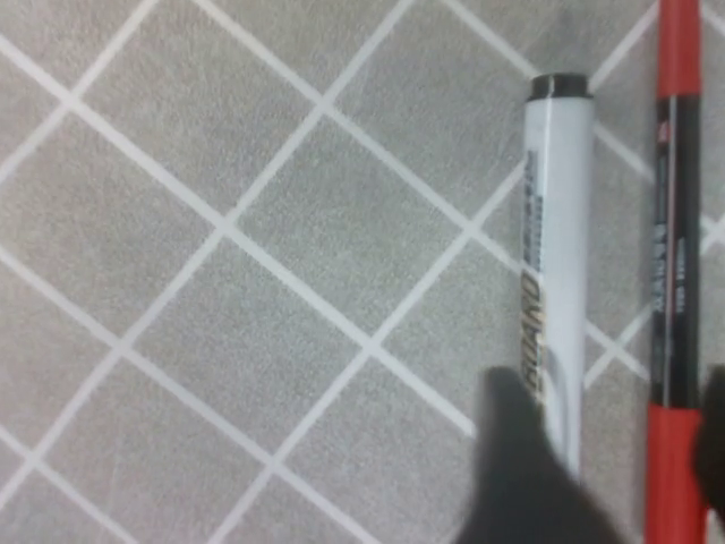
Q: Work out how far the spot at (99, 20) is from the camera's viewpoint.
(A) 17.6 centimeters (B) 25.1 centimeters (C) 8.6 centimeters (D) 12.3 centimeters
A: (A) 17.6 centimeters
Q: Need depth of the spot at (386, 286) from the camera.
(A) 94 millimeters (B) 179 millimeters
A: (B) 179 millimeters
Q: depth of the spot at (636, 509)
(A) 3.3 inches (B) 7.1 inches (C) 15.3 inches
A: (B) 7.1 inches
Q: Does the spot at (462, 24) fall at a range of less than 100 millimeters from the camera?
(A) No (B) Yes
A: (A) No
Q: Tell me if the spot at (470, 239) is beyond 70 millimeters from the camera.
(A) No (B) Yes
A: (B) Yes
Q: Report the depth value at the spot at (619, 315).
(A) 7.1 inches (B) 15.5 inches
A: (A) 7.1 inches
